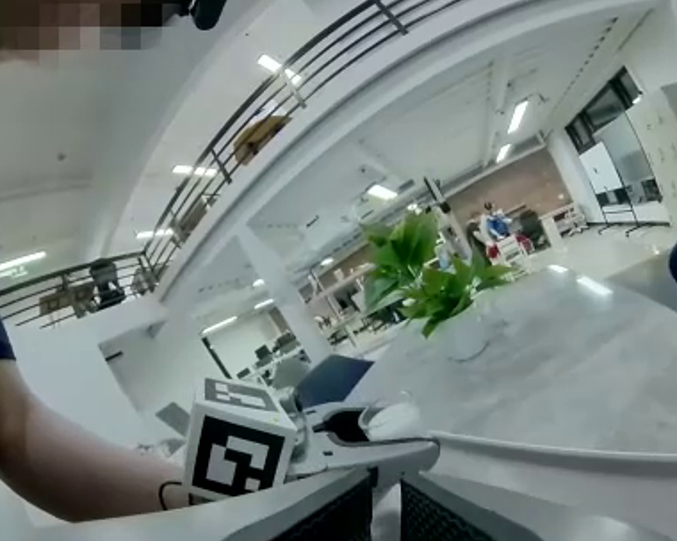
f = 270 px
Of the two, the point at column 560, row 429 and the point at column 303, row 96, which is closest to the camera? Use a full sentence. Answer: Of the point at column 560, row 429 and the point at column 303, row 96, the one in front from the camera's view is the point at column 560, row 429.
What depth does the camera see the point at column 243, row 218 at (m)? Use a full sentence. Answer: From the lens, the point at column 243, row 218 is about 3.3 m away.
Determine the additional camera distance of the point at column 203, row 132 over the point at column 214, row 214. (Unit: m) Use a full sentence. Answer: In this image, the point at column 203, row 132 is behind the point at column 214, row 214 by roughly 2.2 m.
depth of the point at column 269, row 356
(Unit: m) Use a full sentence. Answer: The z-distance from the camera to the point at column 269, row 356 is 6.8 m.
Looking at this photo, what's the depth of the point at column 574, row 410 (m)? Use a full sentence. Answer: The camera sees the point at column 574, row 410 at a depth of 0.2 m.
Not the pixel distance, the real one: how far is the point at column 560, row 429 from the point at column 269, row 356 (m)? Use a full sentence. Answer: The direct distance between the point at column 560, row 429 and the point at column 269, row 356 works out to 7.2 m.
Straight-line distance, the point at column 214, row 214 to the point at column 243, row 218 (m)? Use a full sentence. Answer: A straight line from the point at column 214, row 214 to the point at column 243, row 218 would be 0.4 m long.
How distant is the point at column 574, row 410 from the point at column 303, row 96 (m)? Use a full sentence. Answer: The real-world distance between the point at column 303, row 96 and the point at column 574, row 410 is approximately 3.6 m.
